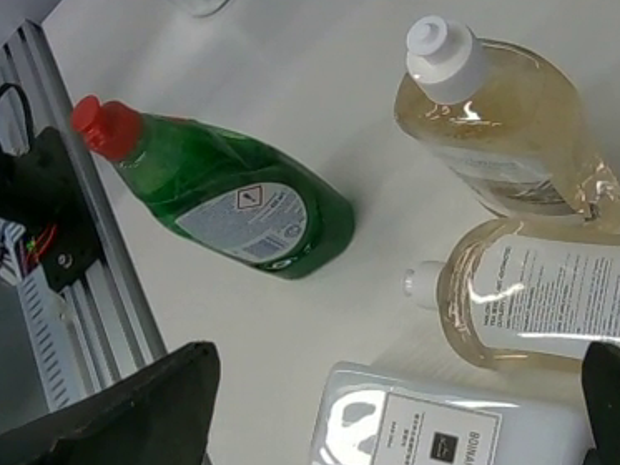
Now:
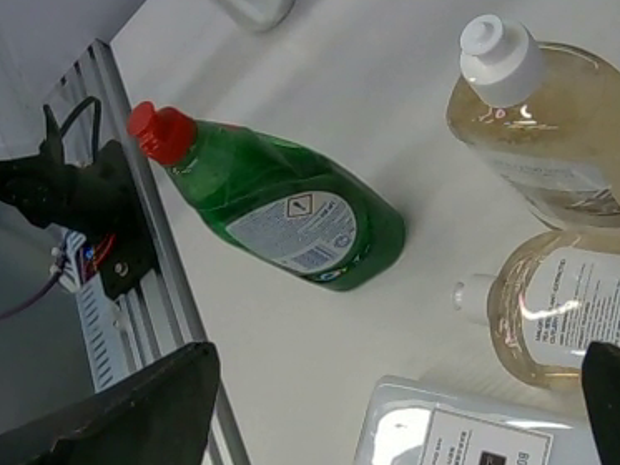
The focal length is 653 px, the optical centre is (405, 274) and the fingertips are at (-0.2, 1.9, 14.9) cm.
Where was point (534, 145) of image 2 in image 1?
[479, 140]
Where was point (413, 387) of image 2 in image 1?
[366, 372]
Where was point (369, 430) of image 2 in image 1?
[325, 415]
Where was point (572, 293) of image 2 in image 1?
[518, 278]
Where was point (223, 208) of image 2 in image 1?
[173, 201]
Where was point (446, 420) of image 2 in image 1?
[399, 404]
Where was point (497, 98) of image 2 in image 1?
[443, 96]
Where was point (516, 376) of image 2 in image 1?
[465, 358]
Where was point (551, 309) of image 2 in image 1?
[497, 294]
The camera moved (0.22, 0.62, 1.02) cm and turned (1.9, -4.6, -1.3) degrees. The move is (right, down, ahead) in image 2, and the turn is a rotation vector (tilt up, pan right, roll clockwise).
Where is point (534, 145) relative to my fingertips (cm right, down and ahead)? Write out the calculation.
Match in image 1: (479, 140)
Lens distortion: small
Without the rotation = (479, 140) rotated by (-1.9, 4.6, 1.3) degrees = (535, 163)
Disparity in y = 163 - 145 = 18 px
Pixels from centre = 163 - 274 = -111 px
Depth = (focal length * move down - pixels from centre * move ahead) / disparity = (653 * 0.62 - (-111) * 1.02) / 18 = (404.86 - (-113.22)) / 18 = 518.08 / 18 = 28.8 cm
Right of the camera = (x - centre x) * depth / focal length = (534 - 405) * 28.8 / 653 = 5.7 cm
Down from the camera = (y - centre y) * depth / focal length = (145 - 274) * 28.8 / 653 = -5.7 cm
From the fingertips = (right, down, depth) - fingertips = (5.7, -5.7, 28.8) - (-0.2, 1.9, 14.9) = (5.9, -7.6, 13.9) cm
Is that point where the fingertips would close? no
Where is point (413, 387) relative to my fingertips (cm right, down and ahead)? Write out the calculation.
Match in image 1: (366, 372)
Lens distortion: small
Without the rotation = (366, 372) rotated by (-1.9, 4.6, 1.3) degrees = (416, 394)
Disparity in y = 394 - 387 = 7 px, too small to triangulate
Depth by eye: about 39.0 cm
Right of the camera = (x - centre x) * depth / focal length = (413 - 405) * 39.0 / 653 = 0.5 cm
Down from the camera = (y - centre y) * depth / focal length = (387 - 274) * 39.0 / 653 = 6.7 cm
From the fingertips = (right, down, depth) - fingertips = (0.5, 6.7, 39.0) - (-0.2, 1.9, 14.9) = (0.7, 4.8, 24.1) cm
Is that point where the fingertips would close? no
